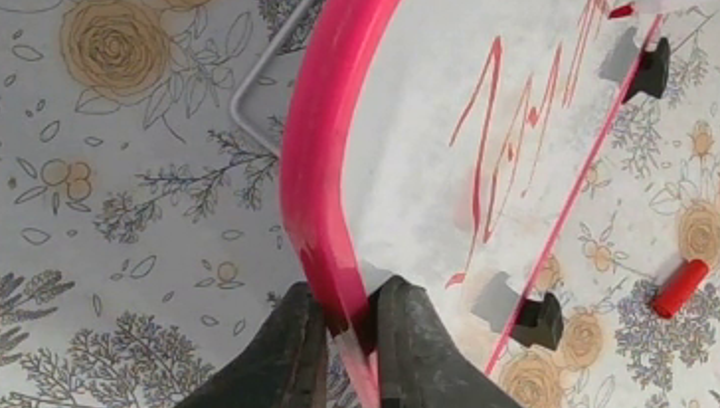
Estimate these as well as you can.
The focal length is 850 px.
Input: How far does the camera sit from the surface at (384,38) (cm)? Tell me briefly.
Output: Roughly 10.9 centimeters from the viewpoint.
Input: How far does the camera sit from the surface at (554,304) (cm)? Tell me briefly.
Output: Roughly 35.7 centimeters from the viewpoint.
Input: How far does the camera sit from the surface at (675,76) (cm)? Tell me briefly.
Output: Roughly 46.4 centimeters from the viewpoint.
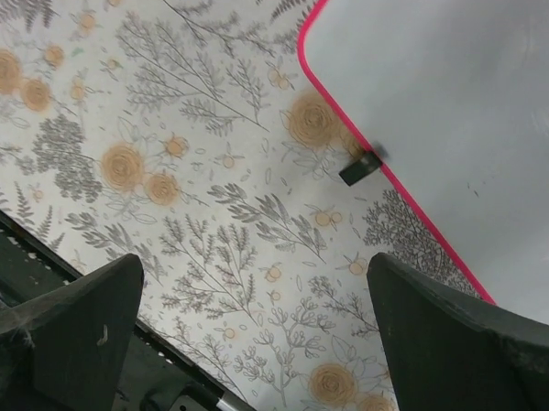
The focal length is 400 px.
Input: How far does the camera sit from the surface at (436,210) (cm)? Tell me briefly.
Output: Roughly 27.2 centimeters from the viewpoint.
Input: How far does the camera sit from the surface at (444,115) (cm)? Tell me briefly.
Output: Roughly 23.9 centimeters from the viewpoint.
Input: How far does the camera sit from the surface at (520,380) (cm)? Tell me briefly.
Output: Roughly 6.4 centimeters from the viewpoint.
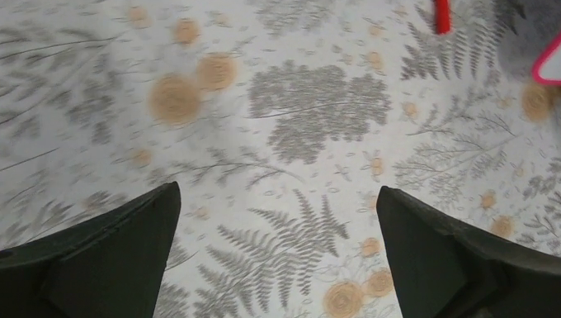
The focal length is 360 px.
Input: How far does the camera sit from the surface at (187,18) (cm)? Tell me briefly.
Output: Roughly 27.8 centimeters from the viewpoint.
Input: How far does the camera sit from the surface at (424,194) (cm)? Tell me briefly.
Output: Roughly 34.7 centimeters from the viewpoint.
Input: How far does the camera sit from the surface at (255,17) (cm)? Tell me briefly.
Output: Roughly 29.1 centimeters from the viewpoint.
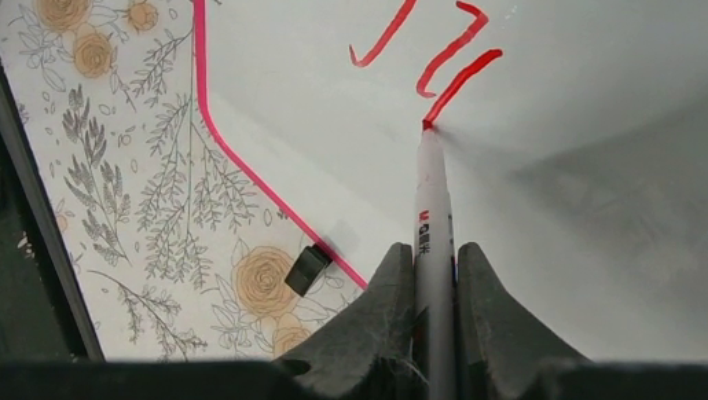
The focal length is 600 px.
Input: How far does the camera sit from the surface at (617,345) (cm)? Tell me briefly.
Output: Roughly 17.5 centimeters from the viewpoint.
Input: How far does the camera sit from the surface at (674,164) (cm)? Tell me briefly.
Output: Roughly 12.5 centimeters from the viewpoint.
Input: How far does the camera sit from the surface at (437,62) (cm)? Tell me briefly.
Output: Roughly 16.8 centimeters from the viewpoint.
